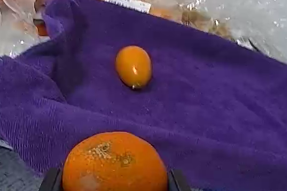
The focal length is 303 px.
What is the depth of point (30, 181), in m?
0.165
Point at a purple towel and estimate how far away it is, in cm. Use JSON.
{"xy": [218, 113], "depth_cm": 27.6}
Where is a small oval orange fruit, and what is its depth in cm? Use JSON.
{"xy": [133, 66], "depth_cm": 25.1}
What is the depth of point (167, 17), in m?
0.379
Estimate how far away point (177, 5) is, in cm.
40.3
